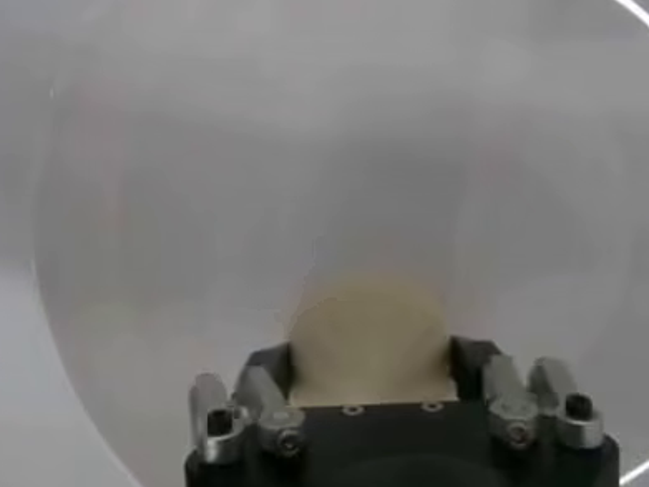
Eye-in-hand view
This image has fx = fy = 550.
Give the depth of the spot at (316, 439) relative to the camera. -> Looks like 151 millimetres.
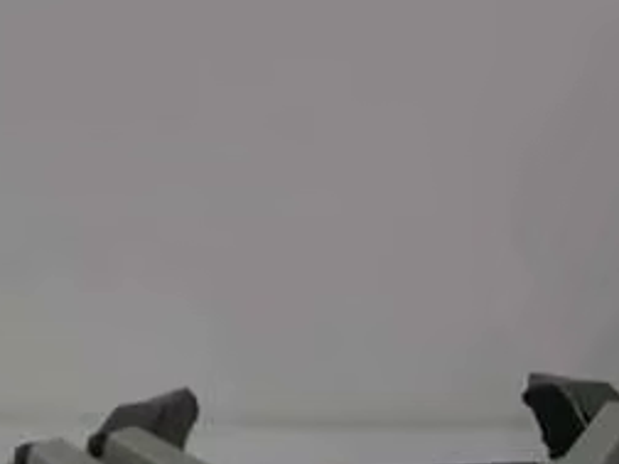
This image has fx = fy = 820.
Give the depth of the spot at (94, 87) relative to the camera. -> Looks like 569 millimetres.
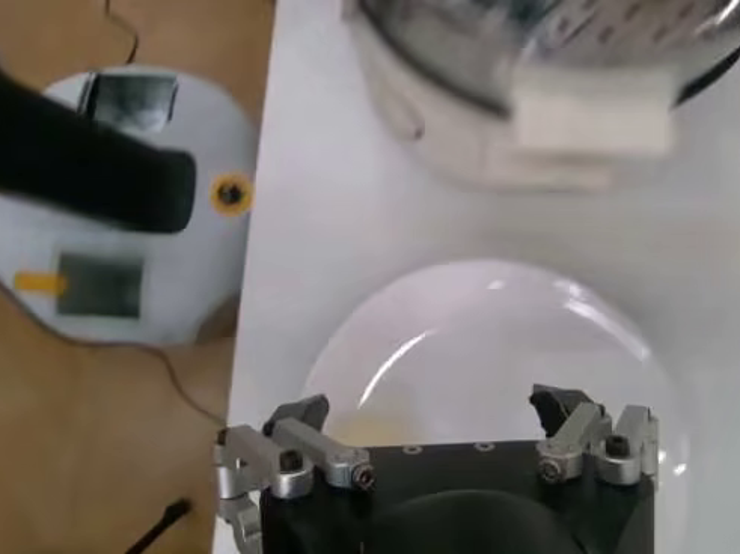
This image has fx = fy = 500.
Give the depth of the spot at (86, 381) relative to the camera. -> Looks like 1237 millimetres.
